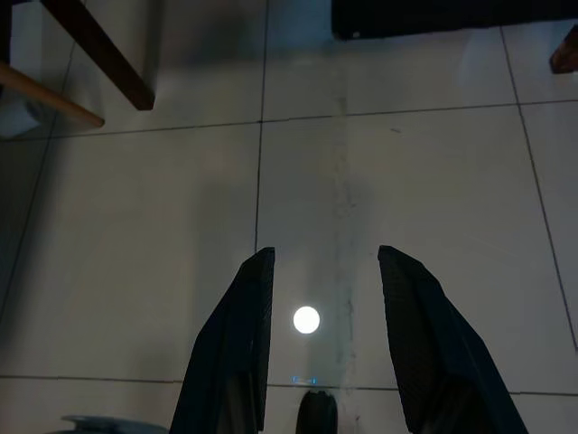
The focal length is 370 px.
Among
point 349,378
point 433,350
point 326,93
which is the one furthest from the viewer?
point 326,93

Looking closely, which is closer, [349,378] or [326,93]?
[349,378]

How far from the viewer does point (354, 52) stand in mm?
866

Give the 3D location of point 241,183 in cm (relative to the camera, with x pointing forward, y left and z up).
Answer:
(78.7, 9.7, 5.9)

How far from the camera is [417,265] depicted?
9.3 cm

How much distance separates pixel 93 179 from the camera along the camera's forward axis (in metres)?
0.873

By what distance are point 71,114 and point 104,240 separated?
12.11 inches

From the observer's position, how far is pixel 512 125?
0.750 m

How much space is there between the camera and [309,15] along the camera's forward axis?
3.023 ft

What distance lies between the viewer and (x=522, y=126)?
0.746m

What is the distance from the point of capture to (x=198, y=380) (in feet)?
0.219

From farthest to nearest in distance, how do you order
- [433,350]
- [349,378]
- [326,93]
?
[326,93]
[349,378]
[433,350]

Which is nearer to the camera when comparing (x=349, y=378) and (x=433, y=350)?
(x=433, y=350)

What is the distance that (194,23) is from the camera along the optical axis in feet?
3.203

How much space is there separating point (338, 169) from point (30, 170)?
2.500ft

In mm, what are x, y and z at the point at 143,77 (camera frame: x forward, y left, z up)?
(942, 370, 344)

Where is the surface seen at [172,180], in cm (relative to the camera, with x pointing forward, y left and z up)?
(82.7, 25.9, 6.8)

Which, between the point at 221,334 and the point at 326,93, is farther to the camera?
the point at 326,93

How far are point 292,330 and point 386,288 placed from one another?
1.911 ft

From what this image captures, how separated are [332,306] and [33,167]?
0.808 metres

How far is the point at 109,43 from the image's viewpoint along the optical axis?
74.4 centimetres

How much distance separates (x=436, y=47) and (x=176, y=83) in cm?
63.3

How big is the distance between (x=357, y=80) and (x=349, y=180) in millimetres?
260
